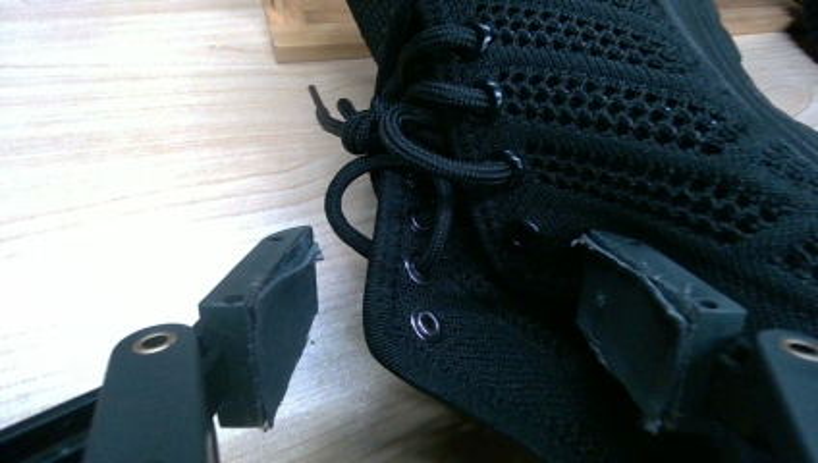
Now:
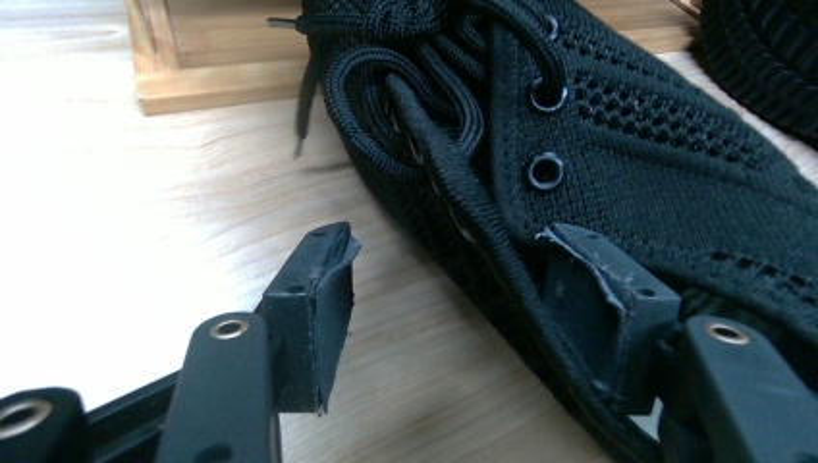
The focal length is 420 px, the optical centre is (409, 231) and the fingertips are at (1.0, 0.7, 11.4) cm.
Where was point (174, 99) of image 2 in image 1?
[303, 48]
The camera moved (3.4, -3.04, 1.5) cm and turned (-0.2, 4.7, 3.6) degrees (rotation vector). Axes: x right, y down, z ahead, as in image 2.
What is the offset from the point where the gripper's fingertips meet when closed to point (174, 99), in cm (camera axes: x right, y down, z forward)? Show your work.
In image 1: (303, 48)
Lens distortion: small
With the camera's turn undone = (303, 48) rotated by (0.2, -4.7, -3.6) degrees = (254, 50)
Shift in x = 254 - 174 = 80 px
Pixels from centre = 254 - 409 = -155 px
Depth = (focal length * move right - pixels from centre * move ahead) / shift = (420 * 3.4 - (-155) * 1.5) / 80 = (1428 - (-232.5)) / 80 = 1660.5 / 80 = 20.8 cm
Right of the camera = (x - centre x) * depth / focal length = (174 - 409) * 20.8 / 420 = -11.6 cm
Down from the camera = (y - centre y) * depth / focal length = (99 - 231) * 20.8 / 420 = -6.5 cm
From the fingertips = (right, down, depth) - fingertips = (-11.6, -6.5, 20.8) - (1.0, 0.7, 11.4) = (-12.6, -7.2, 9.4) cm
Between the fingers? no
